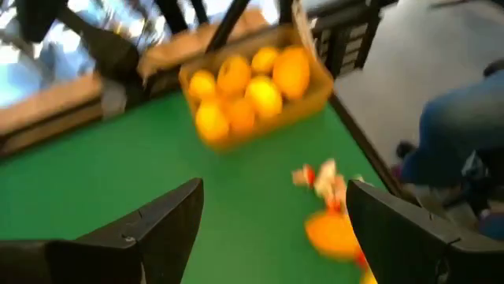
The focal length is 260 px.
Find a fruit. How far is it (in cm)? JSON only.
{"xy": [291, 67], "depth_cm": 47.3}
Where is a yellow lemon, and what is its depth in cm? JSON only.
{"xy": [263, 94], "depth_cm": 45.1}
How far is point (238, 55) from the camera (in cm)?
51.8
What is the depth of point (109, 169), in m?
0.505
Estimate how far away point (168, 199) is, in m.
0.081
